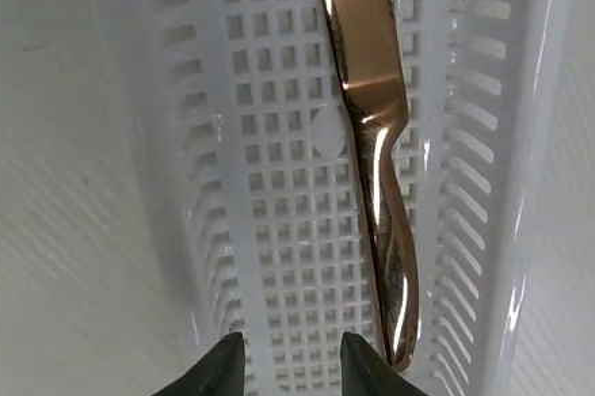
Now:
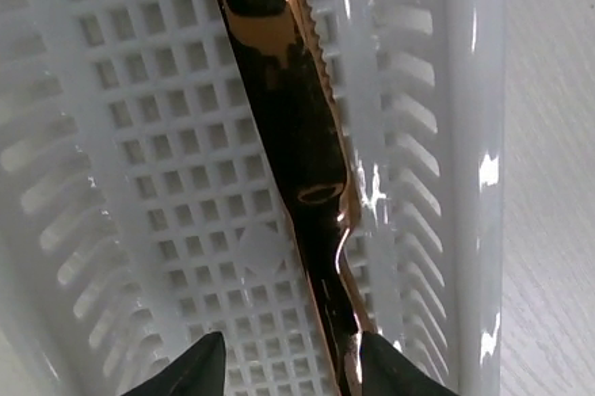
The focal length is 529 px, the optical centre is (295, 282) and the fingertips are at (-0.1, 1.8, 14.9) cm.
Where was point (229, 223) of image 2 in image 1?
[306, 104]
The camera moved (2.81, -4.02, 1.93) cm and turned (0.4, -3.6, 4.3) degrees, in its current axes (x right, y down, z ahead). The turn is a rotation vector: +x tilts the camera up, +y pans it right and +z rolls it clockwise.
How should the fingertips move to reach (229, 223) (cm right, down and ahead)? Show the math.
Match in image 1: (306, 104)
Lens distortion: small
Without the rotation = (306, 104) rotated by (-0.4, 3.6, -4.3) degrees = (326, 106)
Disparity in y = 106 − 223 = -117 px
Pixels from centre = 106 − 282 = -176 px
Depth = (focal length × move down − pixels from centre × move ahead) ÷ disparity = (529 × (-4.02) − (-176) × 1.93) ÷ (-117) = (-2126.58 − (-339.68)) ÷ (-117) = -1786.9 ÷ (-117) = 15.3 cm
Right of the camera = (x − centre x) × depth ÷ focal length = (229 − 295) × 15.3 ÷ 529 = -1.9 cm
Down from the camera = (y − centre y) × depth ÷ focal length = (223 − 282) × 15.3 ÷ 529 = -1.7 cm
Offset = (right, down, depth) − fingertips = (-1.9, -1.7, 15.3) − (-0.1, 1.8, 14.9) = (-1.8, -3.5, 0.4) cm
Would the fingertips close on that exact spot? no
